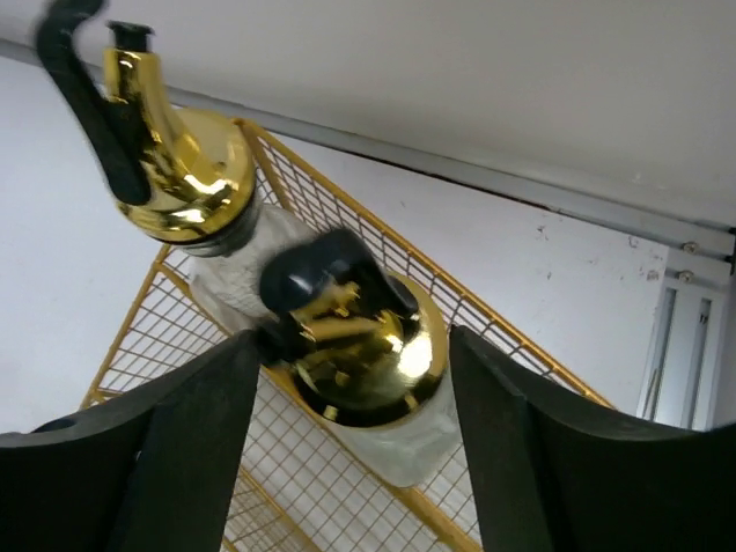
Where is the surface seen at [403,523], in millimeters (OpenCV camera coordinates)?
(27, 192, 351)

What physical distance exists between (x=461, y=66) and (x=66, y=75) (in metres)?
0.33

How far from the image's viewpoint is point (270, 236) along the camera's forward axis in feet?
0.48

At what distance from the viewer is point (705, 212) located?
0.41m

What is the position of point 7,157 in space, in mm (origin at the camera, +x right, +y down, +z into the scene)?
(-398, -130, 502)

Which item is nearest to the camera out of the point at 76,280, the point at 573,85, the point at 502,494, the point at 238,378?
the point at 502,494

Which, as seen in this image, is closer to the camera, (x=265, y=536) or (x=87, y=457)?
(x=87, y=457)

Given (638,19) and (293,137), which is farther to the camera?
(293,137)

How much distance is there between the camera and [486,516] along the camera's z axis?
0.344 ft

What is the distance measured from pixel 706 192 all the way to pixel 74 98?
459mm

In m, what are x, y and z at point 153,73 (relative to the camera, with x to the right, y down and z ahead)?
(-0.043, -0.041, 0.092)

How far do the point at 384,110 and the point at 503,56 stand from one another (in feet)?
0.43

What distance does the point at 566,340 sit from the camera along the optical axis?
386mm

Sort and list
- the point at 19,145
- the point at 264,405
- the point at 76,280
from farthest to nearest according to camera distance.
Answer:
1. the point at 19,145
2. the point at 76,280
3. the point at 264,405

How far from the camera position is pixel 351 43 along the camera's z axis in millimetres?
369

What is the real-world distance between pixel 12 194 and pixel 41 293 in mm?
127

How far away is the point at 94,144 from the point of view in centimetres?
9.0

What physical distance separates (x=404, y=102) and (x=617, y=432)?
0.39 m

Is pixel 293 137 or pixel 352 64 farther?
pixel 293 137

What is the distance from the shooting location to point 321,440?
1.231ft

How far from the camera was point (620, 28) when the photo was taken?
0.923ft

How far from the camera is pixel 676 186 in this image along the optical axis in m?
0.39

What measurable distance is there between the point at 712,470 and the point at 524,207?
1.360ft
